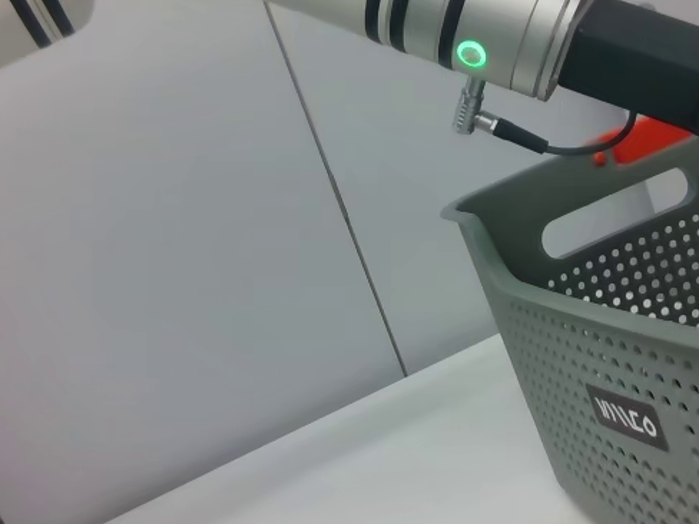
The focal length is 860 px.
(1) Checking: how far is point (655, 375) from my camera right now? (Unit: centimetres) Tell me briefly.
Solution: From the viewpoint of this photo, point (655, 375) is 35.2 cm away.
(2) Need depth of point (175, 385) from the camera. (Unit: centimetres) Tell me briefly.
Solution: Point (175, 385) appears at a camera distance of 82.3 cm.
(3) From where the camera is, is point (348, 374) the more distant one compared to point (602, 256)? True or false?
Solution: True.
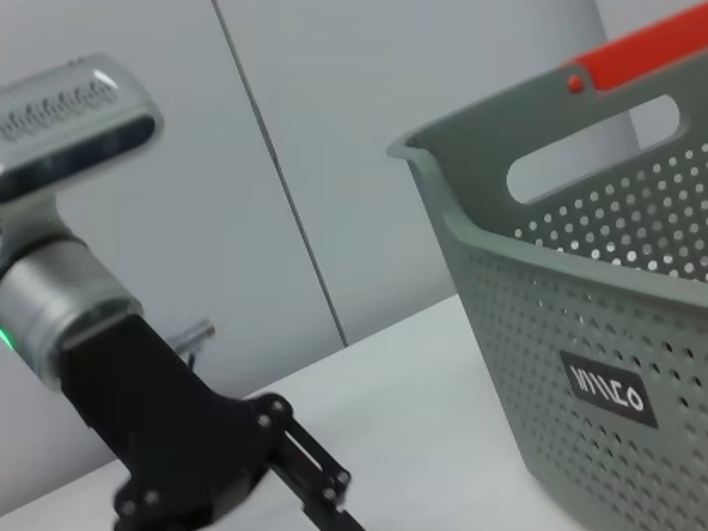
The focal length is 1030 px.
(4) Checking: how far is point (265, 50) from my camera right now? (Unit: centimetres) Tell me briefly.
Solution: From the viewpoint of this photo, point (265, 50) is 82.6 cm away.
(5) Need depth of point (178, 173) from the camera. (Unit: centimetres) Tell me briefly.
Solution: Point (178, 173) appears at a camera distance of 81.9 cm.
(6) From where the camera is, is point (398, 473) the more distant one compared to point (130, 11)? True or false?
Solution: False.
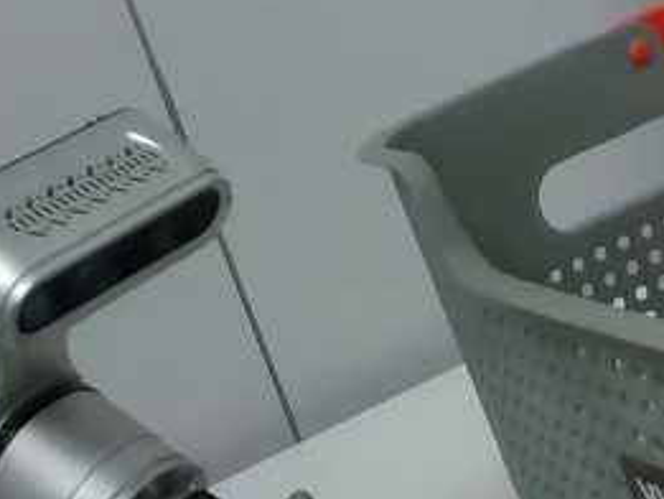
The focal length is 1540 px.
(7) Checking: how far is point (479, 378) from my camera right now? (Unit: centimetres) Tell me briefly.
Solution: From the viewpoint of this photo, point (479, 378) is 51.6 cm away.
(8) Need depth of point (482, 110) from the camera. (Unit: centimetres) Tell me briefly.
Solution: Point (482, 110) appears at a camera distance of 57.0 cm.
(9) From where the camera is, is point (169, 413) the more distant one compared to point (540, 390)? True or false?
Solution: True.
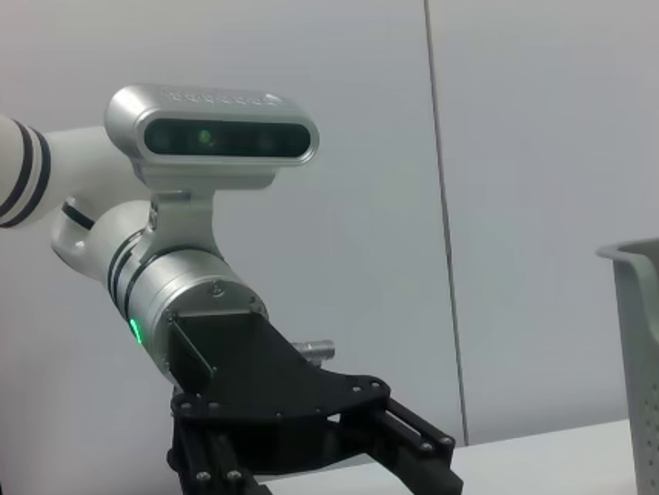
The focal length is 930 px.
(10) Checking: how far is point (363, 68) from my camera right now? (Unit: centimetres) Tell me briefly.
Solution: From the viewpoint of this photo, point (363, 68) is 79.0 cm away.
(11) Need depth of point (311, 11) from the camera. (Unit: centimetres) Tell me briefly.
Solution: Point (311, 11) appears at a camera distance of 77.9 cm.
